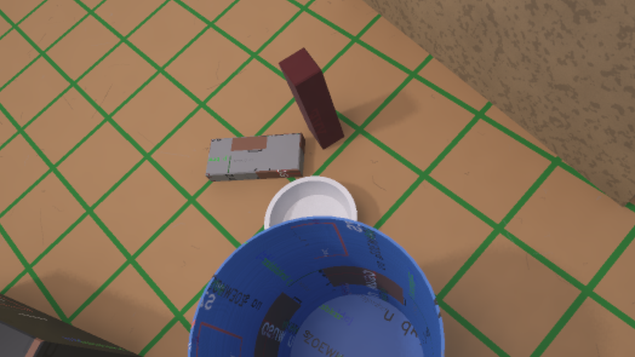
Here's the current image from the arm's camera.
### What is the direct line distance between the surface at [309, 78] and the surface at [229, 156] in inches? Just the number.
3.6

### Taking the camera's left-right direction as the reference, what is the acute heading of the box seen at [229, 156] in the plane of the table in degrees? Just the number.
3

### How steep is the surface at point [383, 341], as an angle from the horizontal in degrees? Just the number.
0

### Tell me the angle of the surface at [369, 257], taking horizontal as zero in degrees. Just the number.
86

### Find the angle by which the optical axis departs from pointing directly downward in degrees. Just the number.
29

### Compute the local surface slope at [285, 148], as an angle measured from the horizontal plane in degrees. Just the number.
0

